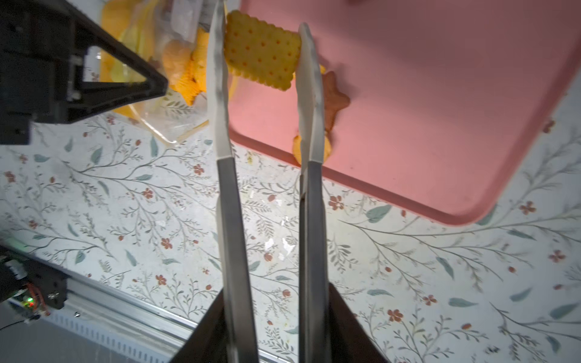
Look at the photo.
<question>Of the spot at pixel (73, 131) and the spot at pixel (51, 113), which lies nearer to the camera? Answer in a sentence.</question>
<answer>Comparing the spot at pixel (73, 131) and the spot at pixel (51, 113), the smaller distance from the camera belongs to the spot at pixel (51, 113).</answer>
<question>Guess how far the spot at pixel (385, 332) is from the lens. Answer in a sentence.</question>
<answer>The estimated depth of the spot at pixel (385, 332) from the camera is 27.2 centimetres.</answer>
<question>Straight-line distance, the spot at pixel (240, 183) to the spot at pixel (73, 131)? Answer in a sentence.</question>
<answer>As the crow flies, the spot at pixel (240, 183) to the spot at pixel (73, 131) is 25.0 centimetres.</answer>
